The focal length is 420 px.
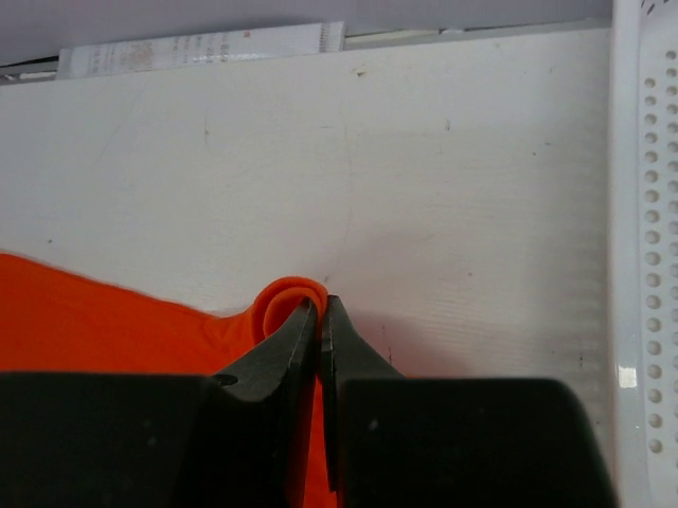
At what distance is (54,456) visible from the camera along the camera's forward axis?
30mm

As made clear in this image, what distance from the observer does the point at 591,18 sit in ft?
0.92

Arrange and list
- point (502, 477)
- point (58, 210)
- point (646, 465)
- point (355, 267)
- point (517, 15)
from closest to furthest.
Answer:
1. point (502, 477)
2. point (646, 465)
3. point (355, 267)
4. point (517, 15)
5. point (58, 210)

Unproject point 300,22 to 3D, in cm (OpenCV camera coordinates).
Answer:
(-3.3, -20.4, 35.3)

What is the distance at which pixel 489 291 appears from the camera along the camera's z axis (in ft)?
0.81

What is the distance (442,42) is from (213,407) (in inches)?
12.83

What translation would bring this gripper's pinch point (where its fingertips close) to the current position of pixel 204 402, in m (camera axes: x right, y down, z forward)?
(-0.004, -0.005, -0.116)

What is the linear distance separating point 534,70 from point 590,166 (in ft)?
0.25

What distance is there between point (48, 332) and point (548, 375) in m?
0.38

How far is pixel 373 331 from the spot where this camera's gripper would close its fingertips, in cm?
11.9

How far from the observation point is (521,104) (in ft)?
0.88

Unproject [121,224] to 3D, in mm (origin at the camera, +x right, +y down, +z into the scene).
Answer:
(-183, -30, 346)

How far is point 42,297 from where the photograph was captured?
35.1cm

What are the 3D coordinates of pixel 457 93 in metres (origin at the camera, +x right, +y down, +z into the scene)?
(0.081, -0.114, 0.283)

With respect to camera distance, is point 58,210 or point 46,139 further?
point 46,139

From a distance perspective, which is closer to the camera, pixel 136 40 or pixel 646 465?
pixel 646 465

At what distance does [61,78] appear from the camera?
0.43m

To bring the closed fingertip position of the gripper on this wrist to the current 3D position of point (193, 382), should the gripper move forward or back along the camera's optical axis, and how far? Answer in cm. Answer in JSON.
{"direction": "back", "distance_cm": 11.6}

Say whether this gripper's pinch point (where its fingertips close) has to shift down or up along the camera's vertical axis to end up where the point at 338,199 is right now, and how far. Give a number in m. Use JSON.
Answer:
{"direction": "up", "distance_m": 0.059}

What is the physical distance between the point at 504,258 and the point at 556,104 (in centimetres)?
10.6

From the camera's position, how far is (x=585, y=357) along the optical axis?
224 millimetres

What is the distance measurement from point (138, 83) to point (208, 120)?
0.318 ft

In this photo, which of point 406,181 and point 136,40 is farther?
point 136,40

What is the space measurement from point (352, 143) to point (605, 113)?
161 mm

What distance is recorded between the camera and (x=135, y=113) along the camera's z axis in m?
0.37

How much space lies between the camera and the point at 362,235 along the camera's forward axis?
0.28 meters

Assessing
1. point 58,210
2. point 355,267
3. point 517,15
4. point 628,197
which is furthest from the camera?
point 58,210
